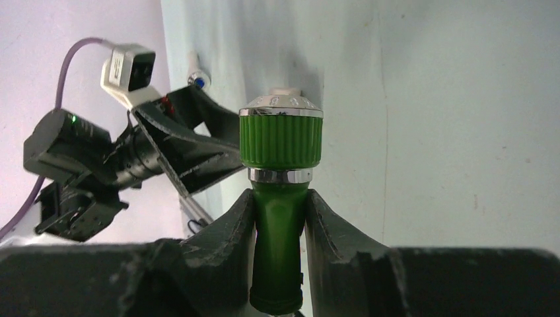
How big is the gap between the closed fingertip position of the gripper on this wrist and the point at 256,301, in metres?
0.054

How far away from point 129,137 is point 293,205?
0.274 m

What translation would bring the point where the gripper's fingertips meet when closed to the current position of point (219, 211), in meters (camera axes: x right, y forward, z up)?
(-0.130, 0.442, -0.091)

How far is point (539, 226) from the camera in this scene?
15.4 centimetres

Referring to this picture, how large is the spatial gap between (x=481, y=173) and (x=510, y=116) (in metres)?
0.037

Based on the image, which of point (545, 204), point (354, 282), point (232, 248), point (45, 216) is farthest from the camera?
point (45, 216)

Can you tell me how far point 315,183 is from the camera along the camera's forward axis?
311mm

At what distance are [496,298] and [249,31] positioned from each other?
39.0 cm

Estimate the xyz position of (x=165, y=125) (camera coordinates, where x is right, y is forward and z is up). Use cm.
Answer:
(-11.0, 26.8, 3.2)

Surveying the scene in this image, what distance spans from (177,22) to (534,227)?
66.5 cm

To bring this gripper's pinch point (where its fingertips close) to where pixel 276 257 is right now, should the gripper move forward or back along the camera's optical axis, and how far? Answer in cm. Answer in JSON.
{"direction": "back", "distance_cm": 3.6}

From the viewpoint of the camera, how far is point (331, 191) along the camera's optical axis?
293mm

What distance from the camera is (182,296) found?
0.049 metres

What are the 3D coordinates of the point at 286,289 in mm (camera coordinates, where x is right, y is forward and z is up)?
(2, 113, -52)

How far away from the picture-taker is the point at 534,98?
14.7 cm

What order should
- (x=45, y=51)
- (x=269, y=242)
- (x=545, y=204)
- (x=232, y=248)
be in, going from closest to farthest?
(x=232, y=248) < (x=269, y=242) < (x=545, y=204) < (x=45, y=51)

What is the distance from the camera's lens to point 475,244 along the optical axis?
0.184 metres

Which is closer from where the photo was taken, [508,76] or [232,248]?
[232,248]

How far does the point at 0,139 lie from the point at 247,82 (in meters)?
0.615

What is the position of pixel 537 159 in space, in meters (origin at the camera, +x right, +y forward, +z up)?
(0.136, 0.150, 0.000)

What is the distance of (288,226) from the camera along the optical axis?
0.116 meters

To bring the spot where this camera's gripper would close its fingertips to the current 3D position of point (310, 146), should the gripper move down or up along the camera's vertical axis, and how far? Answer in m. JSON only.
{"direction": "up", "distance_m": 0.023}

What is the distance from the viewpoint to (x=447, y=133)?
18.6cm

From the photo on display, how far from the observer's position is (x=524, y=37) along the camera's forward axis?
14.6cm

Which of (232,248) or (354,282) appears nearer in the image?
(354,282)

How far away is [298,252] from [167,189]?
2.694 feet

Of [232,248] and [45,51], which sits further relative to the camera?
[45,51]
